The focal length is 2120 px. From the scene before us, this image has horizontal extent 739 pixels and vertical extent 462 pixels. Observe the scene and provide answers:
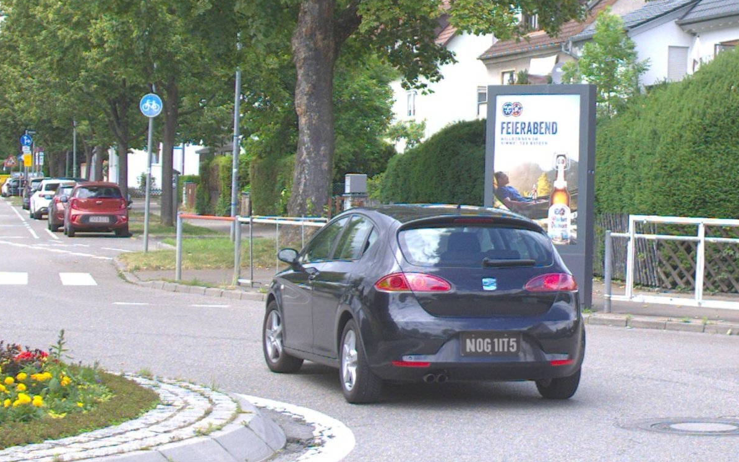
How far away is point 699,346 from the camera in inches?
840

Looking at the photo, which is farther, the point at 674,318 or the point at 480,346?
the point at 674,318

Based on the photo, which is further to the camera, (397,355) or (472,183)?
(472,183)

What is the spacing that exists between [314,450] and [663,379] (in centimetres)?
549

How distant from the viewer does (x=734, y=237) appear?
1042 inches

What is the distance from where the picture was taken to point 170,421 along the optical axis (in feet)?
41.6

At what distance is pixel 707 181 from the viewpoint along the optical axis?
86.8 ft

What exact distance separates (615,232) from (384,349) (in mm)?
14876

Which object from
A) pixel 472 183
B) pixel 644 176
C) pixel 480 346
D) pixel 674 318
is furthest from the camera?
pixel 472 183

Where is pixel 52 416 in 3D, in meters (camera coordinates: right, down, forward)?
(-1.80, 1.05, 12.14)

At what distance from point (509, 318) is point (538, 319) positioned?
223 mm

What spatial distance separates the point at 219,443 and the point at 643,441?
10.0 ft

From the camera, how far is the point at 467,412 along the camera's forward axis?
15.2 metres

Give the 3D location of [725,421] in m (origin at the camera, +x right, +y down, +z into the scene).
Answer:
(2.47, 1.31, 14.70)

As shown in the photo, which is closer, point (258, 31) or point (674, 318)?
point (674, 318)

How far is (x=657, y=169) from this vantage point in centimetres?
2750

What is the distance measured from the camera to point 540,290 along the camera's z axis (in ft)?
48.4

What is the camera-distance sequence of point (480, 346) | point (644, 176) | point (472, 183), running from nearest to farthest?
point (480, 346) < point (644, 176) < point (472, 183)

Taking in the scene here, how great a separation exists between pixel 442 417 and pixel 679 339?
758 centimetres

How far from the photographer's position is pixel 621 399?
16.2 meters

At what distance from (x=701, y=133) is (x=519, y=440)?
44.9 feet

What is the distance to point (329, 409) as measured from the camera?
15430 mm

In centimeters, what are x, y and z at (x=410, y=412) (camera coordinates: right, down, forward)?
(30, 128, 1511)
